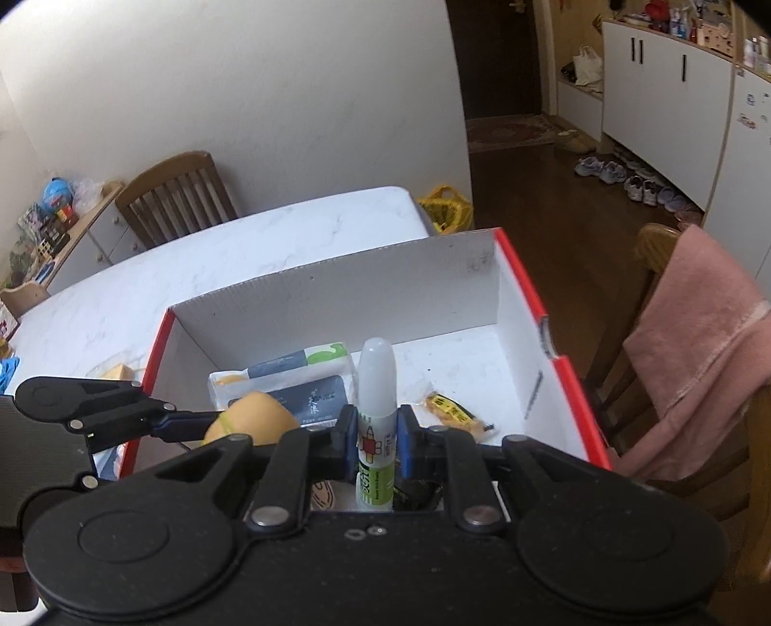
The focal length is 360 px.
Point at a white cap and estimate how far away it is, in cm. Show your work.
Position in the image: (378, 361)
Endpoints: (377, 337), (377, 417)
Span in the image = 417 - 337 = 80 px
Real span ~ 2.9 cm
Distance from the camera = focal length * real span / span in the image = 360 * 2.9 / 80 = 13.1 cm
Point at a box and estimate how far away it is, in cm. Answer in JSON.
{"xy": [456, 303], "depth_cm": 29.2}
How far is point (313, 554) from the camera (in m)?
0.047
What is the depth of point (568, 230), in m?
1.472
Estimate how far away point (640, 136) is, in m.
1.399
